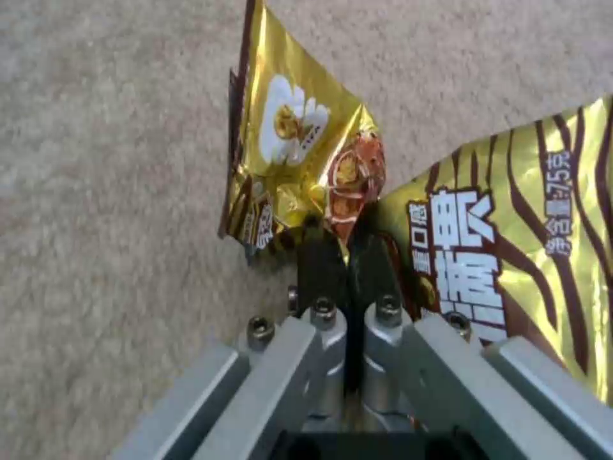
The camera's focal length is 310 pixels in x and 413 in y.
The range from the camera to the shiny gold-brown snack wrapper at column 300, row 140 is 0.114 meters.
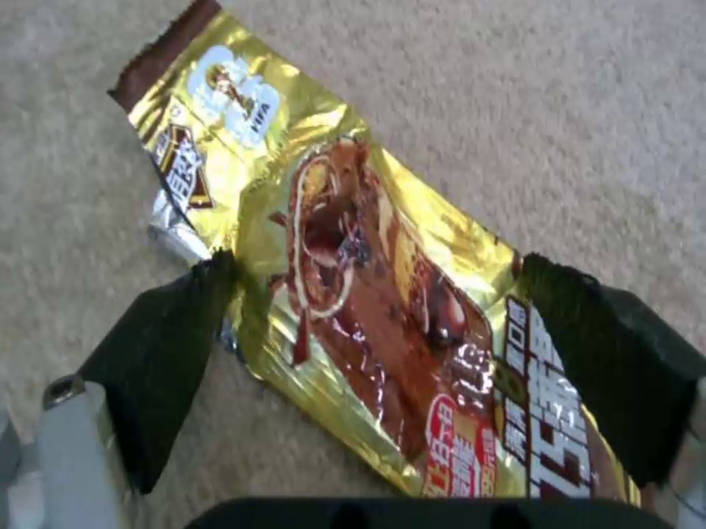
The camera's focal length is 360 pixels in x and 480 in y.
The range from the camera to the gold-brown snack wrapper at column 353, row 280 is 0.118 meters.
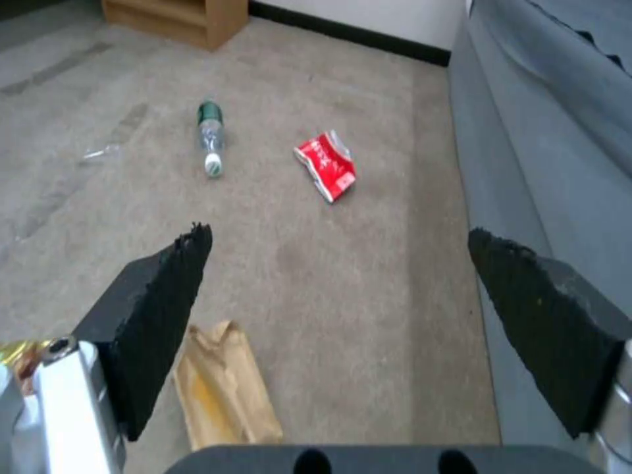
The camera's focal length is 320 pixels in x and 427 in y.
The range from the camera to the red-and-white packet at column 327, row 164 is 0.691 meters.
